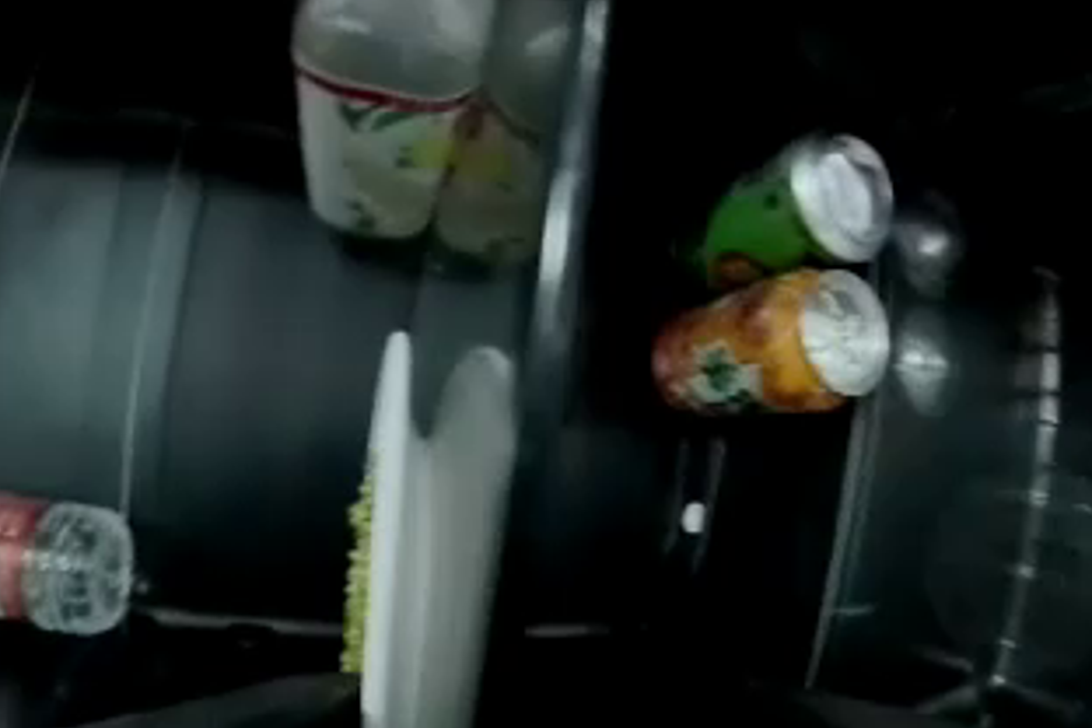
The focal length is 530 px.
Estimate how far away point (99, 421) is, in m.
0.239
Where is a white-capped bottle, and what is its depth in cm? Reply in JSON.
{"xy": [400, 50], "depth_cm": 13.3}
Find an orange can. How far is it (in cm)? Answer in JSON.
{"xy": [768, 341], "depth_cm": 20.8}
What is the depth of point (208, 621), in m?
0.260
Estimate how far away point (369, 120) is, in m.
0.157
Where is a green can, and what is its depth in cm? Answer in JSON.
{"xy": [796, 208], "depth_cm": 20.0}
